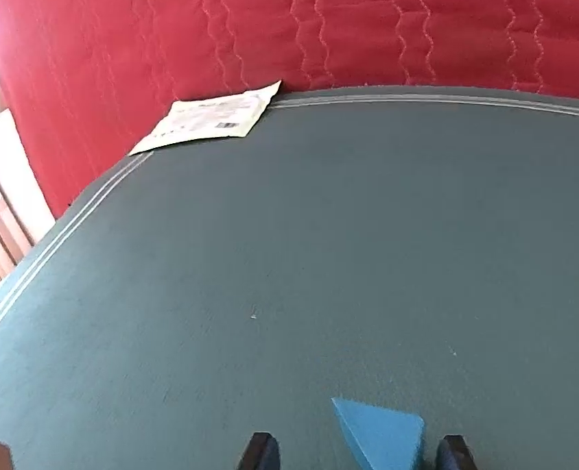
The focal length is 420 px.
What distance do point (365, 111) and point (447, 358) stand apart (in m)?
0.256

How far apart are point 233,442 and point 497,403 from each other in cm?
9.6

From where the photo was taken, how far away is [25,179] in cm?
132.1

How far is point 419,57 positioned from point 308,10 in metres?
0.117

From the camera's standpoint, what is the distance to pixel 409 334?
157 millimetres

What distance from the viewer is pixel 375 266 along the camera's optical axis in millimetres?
194

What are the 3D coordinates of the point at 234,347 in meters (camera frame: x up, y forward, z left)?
(-0.047, 0.178, 0.024)

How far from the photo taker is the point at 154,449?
146 mm

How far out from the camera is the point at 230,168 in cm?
32.3

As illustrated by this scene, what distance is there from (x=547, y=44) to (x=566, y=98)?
52 millimetres

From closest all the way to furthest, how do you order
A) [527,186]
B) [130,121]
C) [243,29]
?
[527,186] < [243,29] < [130,121]

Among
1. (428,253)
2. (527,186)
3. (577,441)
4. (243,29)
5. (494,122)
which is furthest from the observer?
(243,29)

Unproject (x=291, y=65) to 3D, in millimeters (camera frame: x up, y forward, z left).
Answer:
(178, 419, 4)

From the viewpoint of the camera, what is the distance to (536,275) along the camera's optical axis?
0.537 feet

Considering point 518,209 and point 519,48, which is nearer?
point 518,209

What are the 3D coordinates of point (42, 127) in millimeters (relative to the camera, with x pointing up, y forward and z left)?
(208, 630, 426)

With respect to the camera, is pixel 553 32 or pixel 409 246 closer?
pixel 409 246

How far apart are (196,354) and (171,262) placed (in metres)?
0.079

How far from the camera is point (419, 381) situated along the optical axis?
14.0 centimetres

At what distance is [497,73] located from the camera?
33.6 cm

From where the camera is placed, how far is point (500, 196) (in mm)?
214

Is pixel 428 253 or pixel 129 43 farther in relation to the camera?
pixel 129 43
